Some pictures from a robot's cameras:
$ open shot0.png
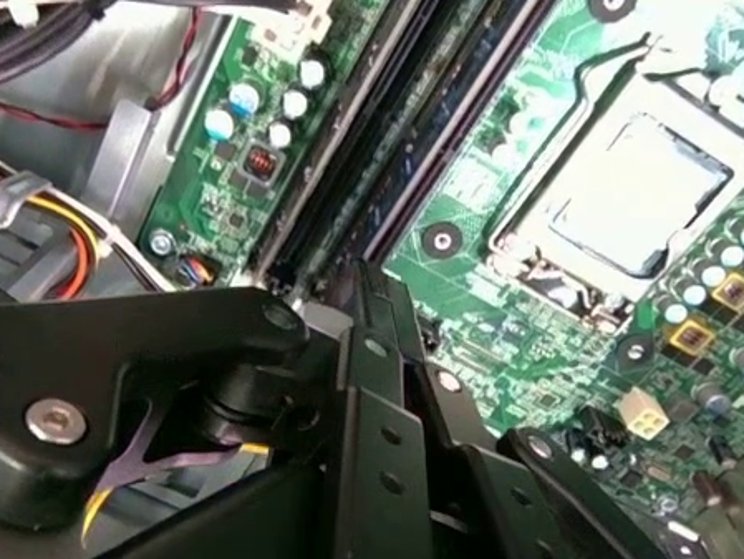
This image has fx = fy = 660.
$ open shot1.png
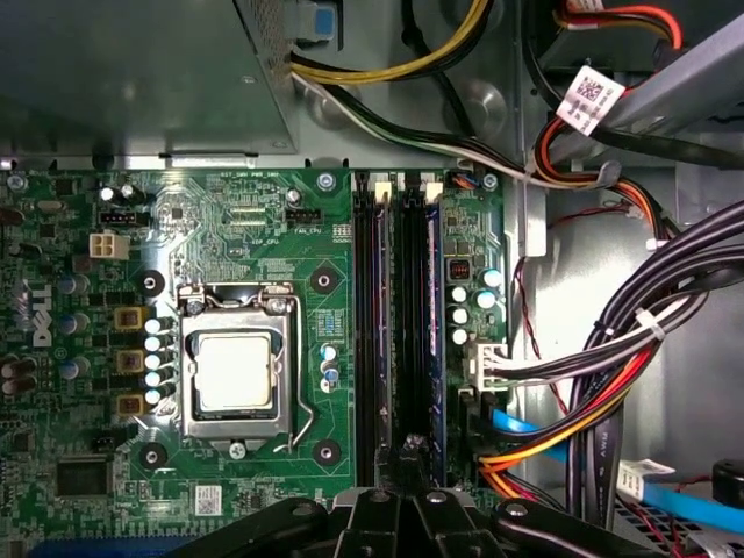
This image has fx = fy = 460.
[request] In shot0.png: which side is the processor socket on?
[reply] Right.
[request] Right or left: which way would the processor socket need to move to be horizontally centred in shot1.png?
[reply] Right.
